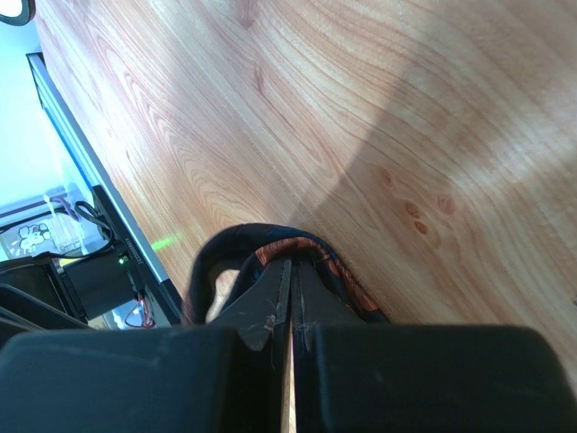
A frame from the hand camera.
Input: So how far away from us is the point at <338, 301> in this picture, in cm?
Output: 9.4cm.
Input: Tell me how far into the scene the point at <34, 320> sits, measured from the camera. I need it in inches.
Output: 5.6in.
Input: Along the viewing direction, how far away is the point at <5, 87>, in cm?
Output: 53.0cm.
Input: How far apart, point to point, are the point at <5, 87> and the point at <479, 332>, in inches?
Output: 26.2in.
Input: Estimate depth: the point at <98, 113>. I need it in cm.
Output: 33.7cm.
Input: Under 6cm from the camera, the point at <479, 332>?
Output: Yes.
